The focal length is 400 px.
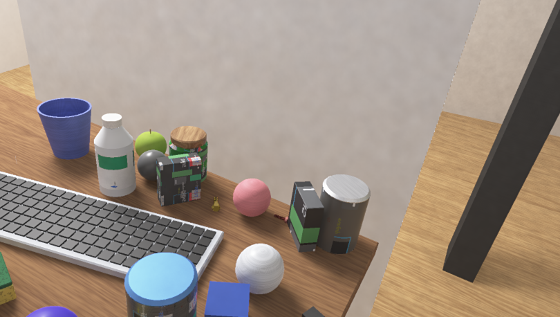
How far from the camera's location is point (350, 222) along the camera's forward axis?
0.608m

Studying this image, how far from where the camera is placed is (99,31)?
130.2 cm

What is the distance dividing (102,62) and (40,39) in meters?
0.309

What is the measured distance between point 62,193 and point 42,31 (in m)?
1.043

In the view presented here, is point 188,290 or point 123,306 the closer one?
point 188,290

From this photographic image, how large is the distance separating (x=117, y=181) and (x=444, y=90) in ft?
2.259

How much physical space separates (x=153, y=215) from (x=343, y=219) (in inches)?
11.81

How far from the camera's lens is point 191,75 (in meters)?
1.195

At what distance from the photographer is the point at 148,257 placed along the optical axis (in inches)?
17.42

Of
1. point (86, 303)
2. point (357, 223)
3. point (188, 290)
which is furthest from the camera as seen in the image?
point (357, 223)

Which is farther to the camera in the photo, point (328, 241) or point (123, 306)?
point (328, 241)

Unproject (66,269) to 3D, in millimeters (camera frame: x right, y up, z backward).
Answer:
(-292, -152, -552)

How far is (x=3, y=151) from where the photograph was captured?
0.779 m

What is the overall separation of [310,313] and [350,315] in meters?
0.840

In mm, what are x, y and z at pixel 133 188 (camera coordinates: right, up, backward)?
(-261, -54, -721)

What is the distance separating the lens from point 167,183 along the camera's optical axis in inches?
26.57

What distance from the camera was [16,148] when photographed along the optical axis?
792mm

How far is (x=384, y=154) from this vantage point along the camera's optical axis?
1.005m

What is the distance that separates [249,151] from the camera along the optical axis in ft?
3.952

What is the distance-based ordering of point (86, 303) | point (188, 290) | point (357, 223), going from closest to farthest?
point (188, 290) → point (86, 303) → point (357, 223)

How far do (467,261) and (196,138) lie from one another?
152.3 centimetres

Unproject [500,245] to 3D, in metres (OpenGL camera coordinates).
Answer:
(1.138, -0.447, -2.079)
